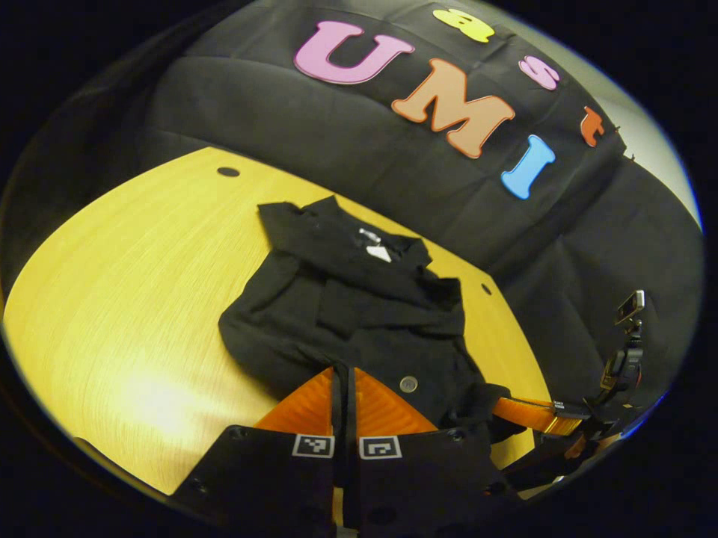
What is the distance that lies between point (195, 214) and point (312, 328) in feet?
0.806

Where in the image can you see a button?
(408, 384)

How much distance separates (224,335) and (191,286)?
0.247 ft

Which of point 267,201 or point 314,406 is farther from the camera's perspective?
point 267,201

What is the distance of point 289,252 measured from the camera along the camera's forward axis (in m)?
0.273

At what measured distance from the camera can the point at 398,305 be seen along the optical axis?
30.1 centimetres

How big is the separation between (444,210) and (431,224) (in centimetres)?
7.1

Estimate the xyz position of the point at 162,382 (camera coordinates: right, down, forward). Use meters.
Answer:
(-0.148, 0.098, 0.112)

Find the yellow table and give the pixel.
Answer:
[116,299]

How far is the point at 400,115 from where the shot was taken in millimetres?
509

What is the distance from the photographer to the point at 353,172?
62.0cm

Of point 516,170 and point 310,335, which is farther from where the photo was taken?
point 516,170

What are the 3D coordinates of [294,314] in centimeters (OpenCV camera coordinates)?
(-6.4, 5.1, 22.4)

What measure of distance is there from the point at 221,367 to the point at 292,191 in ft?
1.408

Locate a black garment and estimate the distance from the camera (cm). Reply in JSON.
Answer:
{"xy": [348, 314], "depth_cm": 25.6}

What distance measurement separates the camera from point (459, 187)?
2.185 feet

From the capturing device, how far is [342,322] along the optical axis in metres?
0.242

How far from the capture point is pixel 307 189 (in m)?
0.521

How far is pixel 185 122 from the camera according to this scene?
421mm

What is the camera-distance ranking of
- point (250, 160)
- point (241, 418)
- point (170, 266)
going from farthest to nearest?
point (250, 160) > point (170, 266) > point (241, 418)
